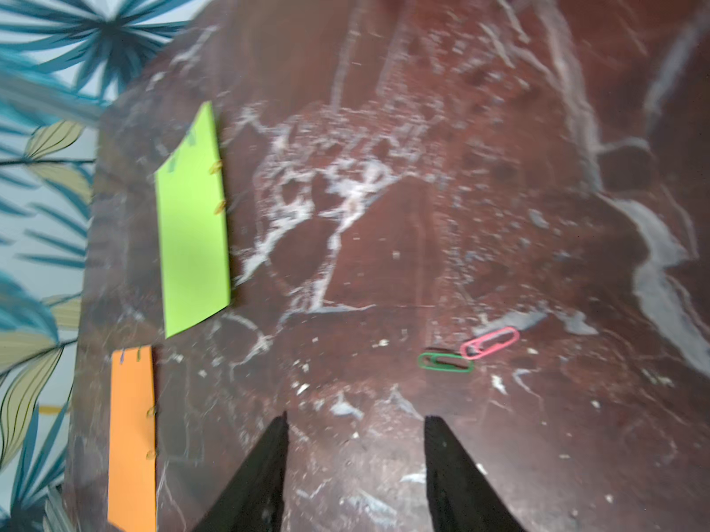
Is the pink paperclip at (491, 342) misaligned with the gripper's pointing axis by more than 4 cm? Answer: Yes
If the gripper were moved 3 cm forward, would its fingertips pass beyond the green paperclip at (445, 362)? Answer: No
Which lateral direction increases the gripper's distance from the green paperclip at (445, 362)? Answer: left
If the gripper were moved 4 cm forward, would its fingertips stop short of the pink paperclip at (491, 342)? Answer: Yes
